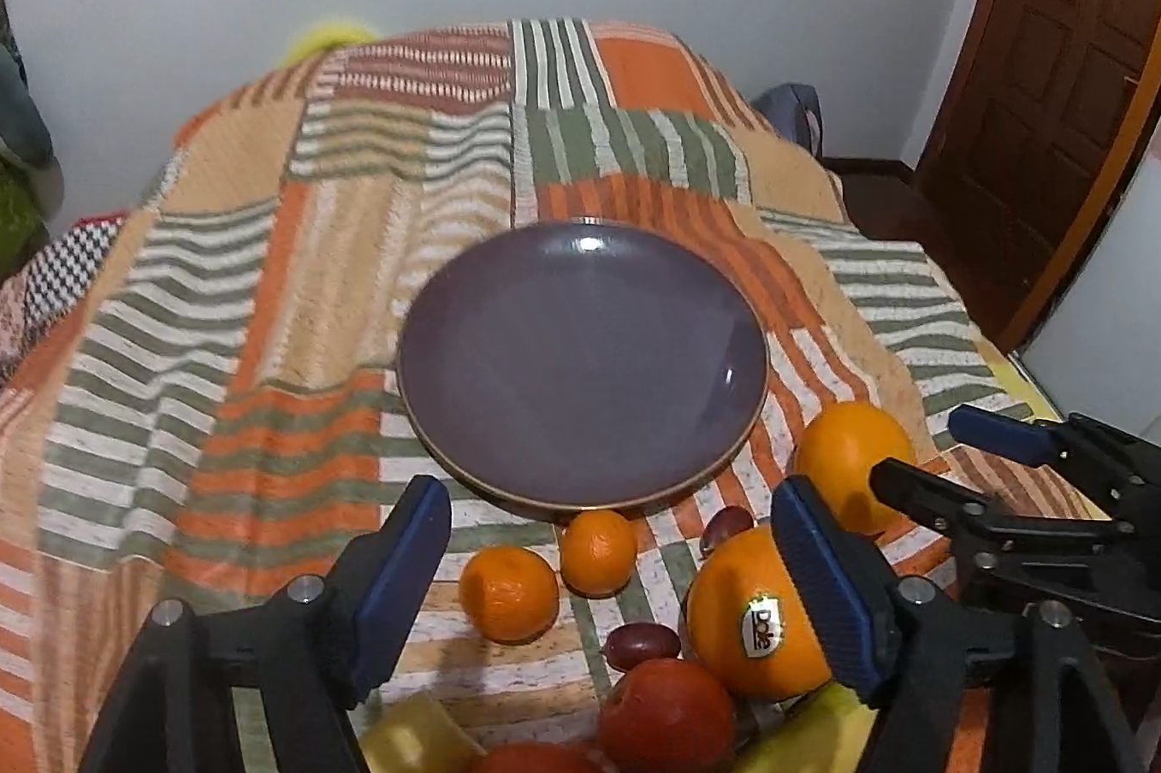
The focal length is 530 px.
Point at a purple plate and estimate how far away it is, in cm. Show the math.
Pixel: (576, 367)
Endpoints: (398, 365), (767, 365)
Size in pixels = 767 − 398 = 369 px
True size ≈ 19.0 cm
Distance from the camera = focal length × true size ÷ size in pixels = 530 × 19.0 ÷ 369 = 27.3 cm
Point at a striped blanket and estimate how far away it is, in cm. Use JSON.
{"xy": [205, 428], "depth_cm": 21.7}
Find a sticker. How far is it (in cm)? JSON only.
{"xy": [761, 629], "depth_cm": 14.4}
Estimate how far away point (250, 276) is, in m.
0.30
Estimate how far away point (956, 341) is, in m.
0.34
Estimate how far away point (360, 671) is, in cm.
6.3
